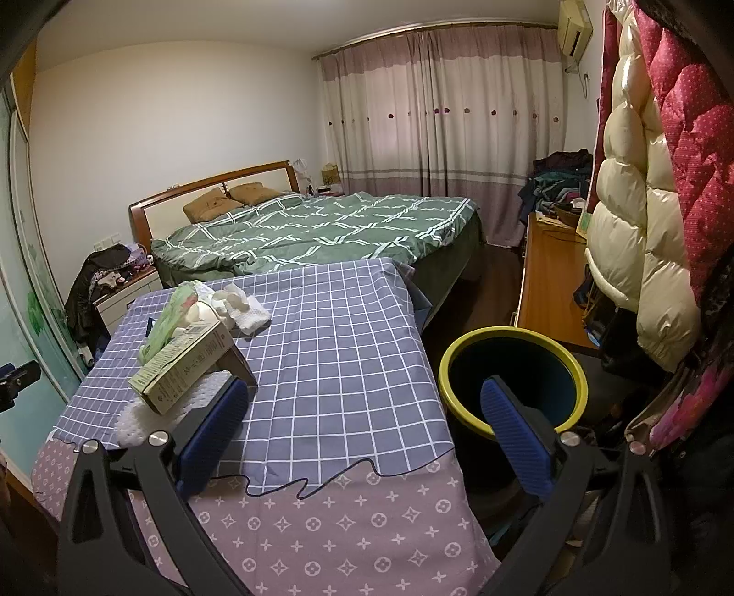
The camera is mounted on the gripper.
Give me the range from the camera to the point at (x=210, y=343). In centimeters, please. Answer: 25.4
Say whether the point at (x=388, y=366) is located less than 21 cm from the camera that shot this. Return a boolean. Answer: false
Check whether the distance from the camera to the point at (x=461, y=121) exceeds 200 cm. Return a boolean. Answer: true
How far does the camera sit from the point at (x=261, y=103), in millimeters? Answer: 2461
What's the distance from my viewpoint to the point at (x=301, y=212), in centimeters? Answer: 215.1
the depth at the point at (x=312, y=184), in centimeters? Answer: 343.0
